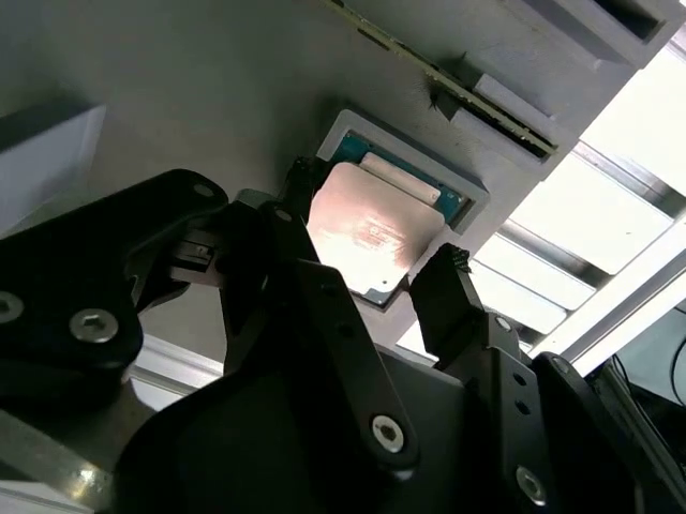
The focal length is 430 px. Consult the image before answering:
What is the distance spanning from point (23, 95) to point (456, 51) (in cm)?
13.9

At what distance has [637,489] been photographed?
0.077 m

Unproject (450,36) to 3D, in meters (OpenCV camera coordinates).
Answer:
(0.033, -0.065, 0.126)

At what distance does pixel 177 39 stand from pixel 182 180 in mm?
54

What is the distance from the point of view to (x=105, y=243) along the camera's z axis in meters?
0.077

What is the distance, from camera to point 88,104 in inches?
5.44

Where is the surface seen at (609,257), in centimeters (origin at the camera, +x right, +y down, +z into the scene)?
(11.2, 0.1, 17.6)

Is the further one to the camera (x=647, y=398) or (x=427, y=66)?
(x=647, y=398)

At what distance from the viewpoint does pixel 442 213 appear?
0.145 metres

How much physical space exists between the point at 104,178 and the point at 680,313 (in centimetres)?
135.6

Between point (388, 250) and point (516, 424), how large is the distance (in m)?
0.080

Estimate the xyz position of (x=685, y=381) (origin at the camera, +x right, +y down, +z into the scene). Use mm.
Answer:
(1016, 374, 1241)

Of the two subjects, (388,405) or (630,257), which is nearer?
(388,405)

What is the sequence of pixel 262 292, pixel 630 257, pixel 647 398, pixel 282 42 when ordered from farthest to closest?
pixel 647 398 > pixel 630 257 > pixel 282 42 > pixel 262 292

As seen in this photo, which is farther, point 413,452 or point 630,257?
point 630,257

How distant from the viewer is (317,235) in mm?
145

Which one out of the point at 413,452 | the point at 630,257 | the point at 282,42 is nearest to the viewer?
the point at 413,452

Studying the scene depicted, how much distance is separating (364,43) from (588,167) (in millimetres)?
93

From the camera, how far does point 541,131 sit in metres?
0.117

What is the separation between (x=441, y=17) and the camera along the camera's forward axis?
0.123 meters

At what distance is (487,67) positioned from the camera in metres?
0.130

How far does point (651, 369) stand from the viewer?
121.4cm

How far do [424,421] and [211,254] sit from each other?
6.2cm
